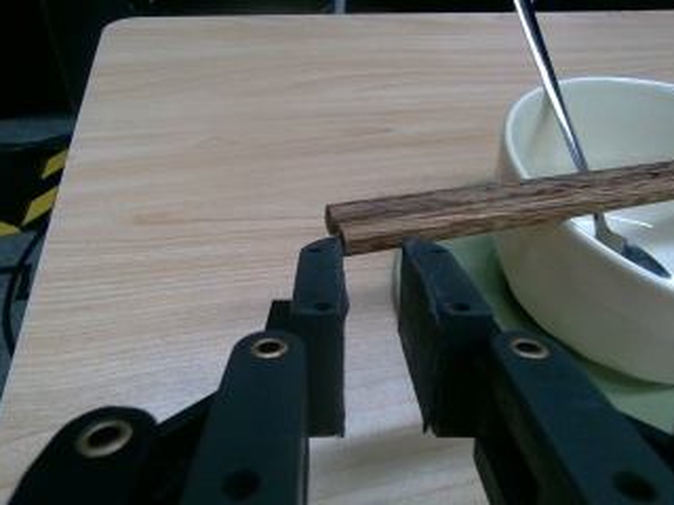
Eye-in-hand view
closest to lens, the bowl located at (641, 306) or the spot at pixel (224, 102): the bowl located at (641, 306)
estimated depth of the spot at pixel (112, 356): 16.1 centimetres
distance camera to the spot at pixel (590, 165): 20.0 centimetres
camera-to-spot at pixel (521, 32) distance: 39.2 centimetres
true distance the spot at pixel (165, 133) to the bowl located at (641, 306): 23.4 centimetres
the spot at pixel (165, 133) depth value: 25.3 centimetres
the spot at pixel (573, 375) depth value: 6.4 centimetres
